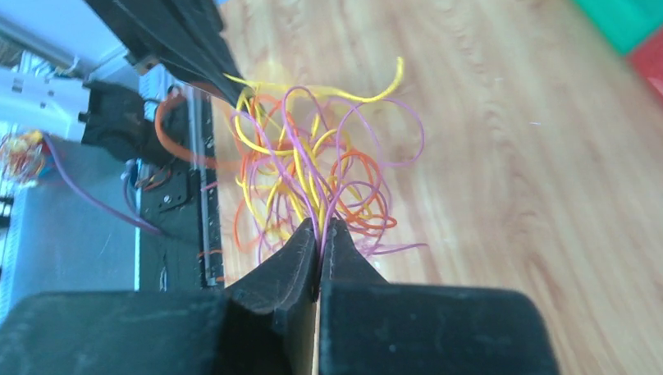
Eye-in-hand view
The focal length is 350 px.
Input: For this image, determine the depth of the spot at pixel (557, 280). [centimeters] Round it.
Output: about 31 centimeters
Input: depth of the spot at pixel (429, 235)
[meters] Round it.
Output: about 0.37 meters
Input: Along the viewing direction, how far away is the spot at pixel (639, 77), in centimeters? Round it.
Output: about 33 centimeters
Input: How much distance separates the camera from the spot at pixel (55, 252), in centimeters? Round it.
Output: about 65 centimeters
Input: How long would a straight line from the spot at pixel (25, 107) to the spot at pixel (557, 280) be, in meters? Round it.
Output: about 0.58 meters
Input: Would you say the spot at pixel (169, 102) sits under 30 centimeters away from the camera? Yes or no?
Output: no
